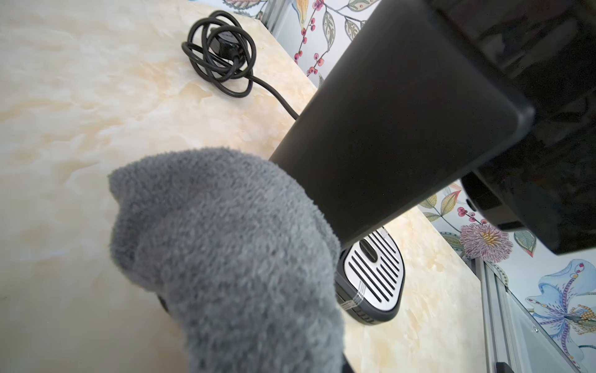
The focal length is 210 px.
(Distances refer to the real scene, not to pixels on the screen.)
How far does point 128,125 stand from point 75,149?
44 millimetres

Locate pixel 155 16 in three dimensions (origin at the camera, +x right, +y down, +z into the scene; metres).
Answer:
(-0.200, -0.222, 0.298)

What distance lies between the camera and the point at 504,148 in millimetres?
103

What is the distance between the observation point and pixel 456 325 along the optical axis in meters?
0.29

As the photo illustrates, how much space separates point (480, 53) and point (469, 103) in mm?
22

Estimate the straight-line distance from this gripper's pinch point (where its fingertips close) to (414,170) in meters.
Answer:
0.10

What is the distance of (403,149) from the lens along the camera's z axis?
0.13 m

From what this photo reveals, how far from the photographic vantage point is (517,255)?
41.8cm

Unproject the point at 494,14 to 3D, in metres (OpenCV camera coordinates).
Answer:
(0.090, -0.071, 0.094)

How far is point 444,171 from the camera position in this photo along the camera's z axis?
0.12 metres

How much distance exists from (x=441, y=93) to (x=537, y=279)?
1.812ft

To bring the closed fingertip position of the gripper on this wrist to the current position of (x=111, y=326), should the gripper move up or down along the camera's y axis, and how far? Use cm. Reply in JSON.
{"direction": "down", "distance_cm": 2.9}

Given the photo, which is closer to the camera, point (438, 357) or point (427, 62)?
point (427, 62)

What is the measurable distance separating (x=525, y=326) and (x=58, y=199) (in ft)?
2.26

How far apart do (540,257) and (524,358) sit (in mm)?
177

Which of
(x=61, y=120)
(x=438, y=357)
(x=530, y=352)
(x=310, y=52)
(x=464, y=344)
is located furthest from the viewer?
(x=310, y=52)

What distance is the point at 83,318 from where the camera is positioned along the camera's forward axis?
0.12 metres

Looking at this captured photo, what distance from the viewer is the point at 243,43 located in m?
0.29

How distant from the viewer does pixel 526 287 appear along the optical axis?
0.43 m

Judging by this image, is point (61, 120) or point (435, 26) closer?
point (435, 26)

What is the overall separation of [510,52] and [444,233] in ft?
1.63

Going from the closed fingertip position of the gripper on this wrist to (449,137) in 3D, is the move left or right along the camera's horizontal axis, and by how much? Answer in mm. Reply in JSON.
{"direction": "right", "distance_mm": 83}

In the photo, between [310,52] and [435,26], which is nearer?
[435,26]

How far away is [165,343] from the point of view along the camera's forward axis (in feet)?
0.43

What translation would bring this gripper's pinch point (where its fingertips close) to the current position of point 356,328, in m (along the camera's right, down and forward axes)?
(0.061, 0.085, 0.111)

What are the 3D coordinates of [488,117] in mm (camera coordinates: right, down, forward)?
(94, -29, 101)

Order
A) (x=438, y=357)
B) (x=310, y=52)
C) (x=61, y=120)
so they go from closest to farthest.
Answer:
(x=61, y=120)
(x=438, y=357)
(x=310, y=52)
